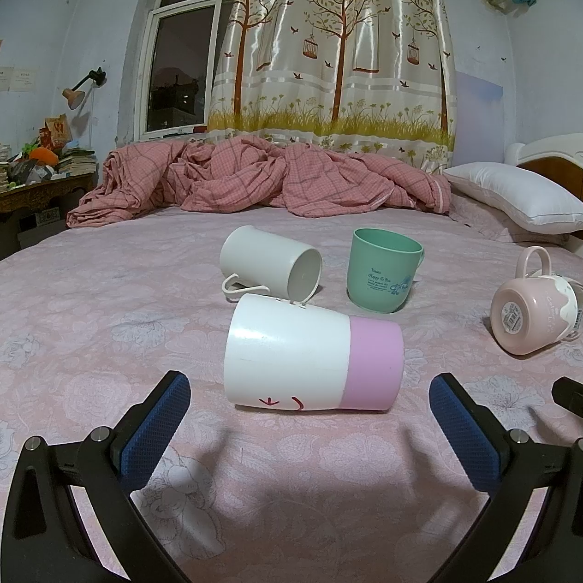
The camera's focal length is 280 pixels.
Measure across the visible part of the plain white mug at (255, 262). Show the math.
Physical span ≈ 13.2 cm
Endpoints: (219, 261), (322, 266)
Apparent span = √((322 - 219)² + (266 - 261)²) = 103 px
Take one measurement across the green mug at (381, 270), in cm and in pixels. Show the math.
Physical span ≈ 8.0 cm
Endpoints: (349, 265), (413, 276)
Apparent span = √((413 - 349)² + (276 - 265)²) = 65 px
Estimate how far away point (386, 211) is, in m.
1.027
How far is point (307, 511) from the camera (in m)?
0.108
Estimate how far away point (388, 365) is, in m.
0.160
